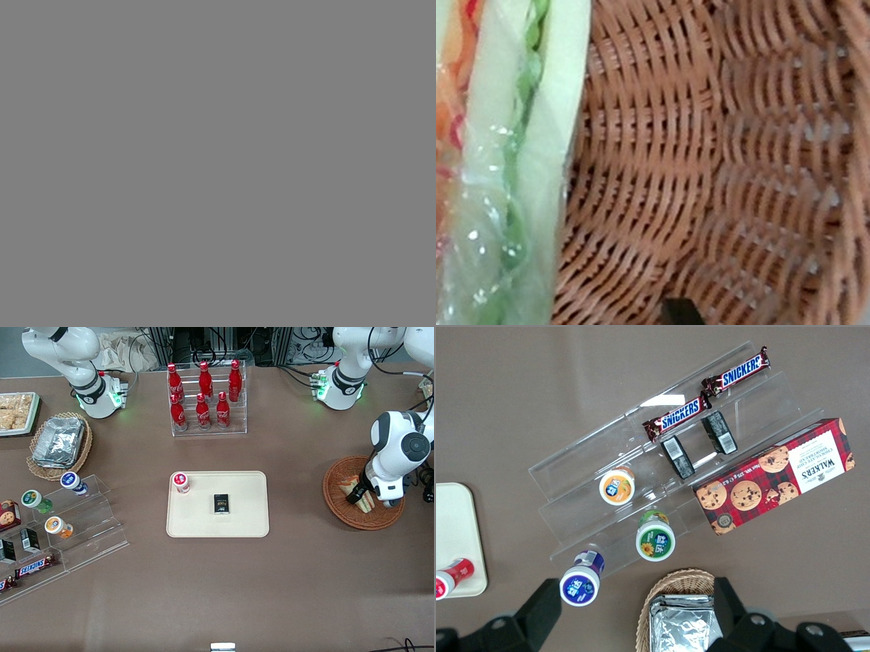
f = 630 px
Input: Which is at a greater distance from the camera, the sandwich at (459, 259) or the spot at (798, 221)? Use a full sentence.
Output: Measured from the camera, the farther of the sandwich at (459, 259) and the spot at (798, 221) is the spot at (798, 221).
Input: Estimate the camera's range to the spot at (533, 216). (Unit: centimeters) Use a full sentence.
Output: The range from the camera to the spot at (533, 216) is 14.8 centimetres.
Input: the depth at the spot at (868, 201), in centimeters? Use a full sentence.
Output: Along the camera's viewing axis, the spot at (868, 201) is 18.1 centimetres out.
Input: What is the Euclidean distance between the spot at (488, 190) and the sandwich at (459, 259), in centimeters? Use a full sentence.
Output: The straight-line distance between the spot at (488, 190) and the sandwich at (459, 259) is 1.7 centimetres.
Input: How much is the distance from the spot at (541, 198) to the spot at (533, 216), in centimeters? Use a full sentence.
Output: The distance separating the spot at (541, 198) and the spot at (533, 216) is roughly 0.5 centimetres.
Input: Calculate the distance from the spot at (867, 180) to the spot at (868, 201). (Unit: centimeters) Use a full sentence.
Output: From the spot at (867, 180) to the spot at (868, 201) it is 0.6 centimetres.
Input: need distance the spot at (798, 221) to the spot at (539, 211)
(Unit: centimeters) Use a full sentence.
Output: Going straight from the spot at (798, 221) to the spot at (539, 211) covers 8.5 centimetres.
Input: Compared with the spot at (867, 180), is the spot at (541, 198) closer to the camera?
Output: Yes.
